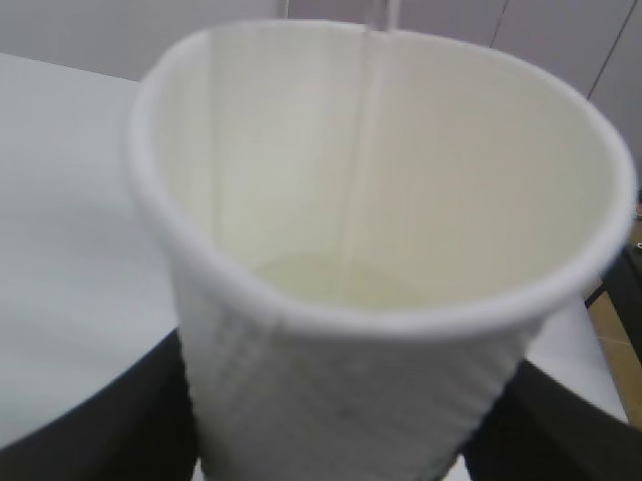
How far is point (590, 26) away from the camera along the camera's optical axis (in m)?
1.32

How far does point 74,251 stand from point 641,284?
33.0 cm

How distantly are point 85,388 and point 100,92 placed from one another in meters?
0.31

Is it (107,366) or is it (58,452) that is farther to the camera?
(107,366)

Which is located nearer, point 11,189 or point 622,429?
point 622,429

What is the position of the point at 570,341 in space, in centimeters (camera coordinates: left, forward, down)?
(-15.0, 29.9, 7.0)

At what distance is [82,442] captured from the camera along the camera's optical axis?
70 mm

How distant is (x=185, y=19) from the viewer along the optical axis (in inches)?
19.88

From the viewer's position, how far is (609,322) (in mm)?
309

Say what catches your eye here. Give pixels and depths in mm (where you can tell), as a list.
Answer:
- paper cup (382, 251)
- water (363, 150)
- white tabletop (60, 201): 324 mm

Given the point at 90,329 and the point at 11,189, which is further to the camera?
the point at 11,189

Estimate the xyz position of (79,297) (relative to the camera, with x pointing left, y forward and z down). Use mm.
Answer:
(129, 266, 39)

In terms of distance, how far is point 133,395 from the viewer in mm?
83

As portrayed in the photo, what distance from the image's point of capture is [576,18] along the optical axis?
1315 millimetres

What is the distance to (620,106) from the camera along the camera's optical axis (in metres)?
1.44

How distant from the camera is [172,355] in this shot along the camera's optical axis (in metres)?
0.10

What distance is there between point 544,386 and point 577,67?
1.54 meters

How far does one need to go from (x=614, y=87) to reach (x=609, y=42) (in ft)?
0.44
